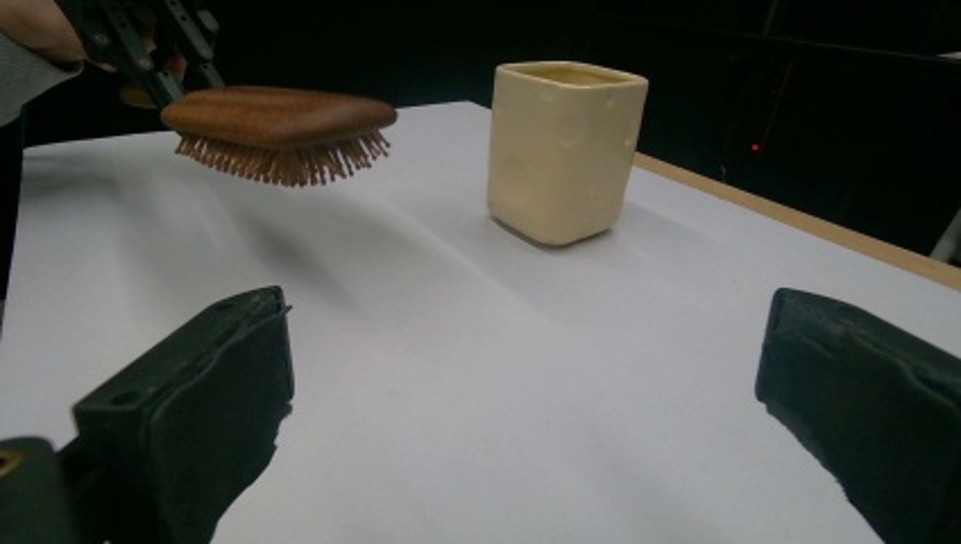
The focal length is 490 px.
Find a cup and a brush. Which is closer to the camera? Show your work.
Cup: pixel (570, 105), depth ≈ 28.8 cm
Brush: pixel (275, 134), depth ≈ 23.4 cm
Compare the depths: 23.4 < 28.8
Closer: brush
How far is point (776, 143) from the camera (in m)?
1.78
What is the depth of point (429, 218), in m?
0.38
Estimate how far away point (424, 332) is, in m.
0.26
